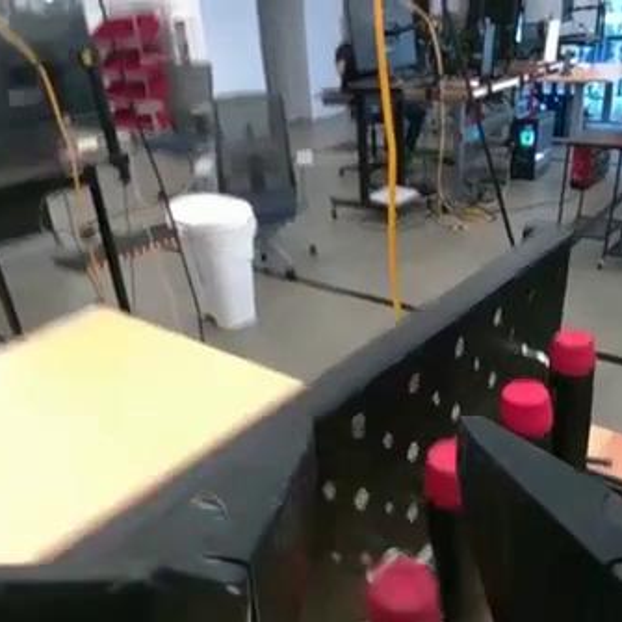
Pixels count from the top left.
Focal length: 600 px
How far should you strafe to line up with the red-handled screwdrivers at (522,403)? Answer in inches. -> 1.5 in to the right.
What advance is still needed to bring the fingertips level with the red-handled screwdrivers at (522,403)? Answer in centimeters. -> Approximately 5.2 cm.
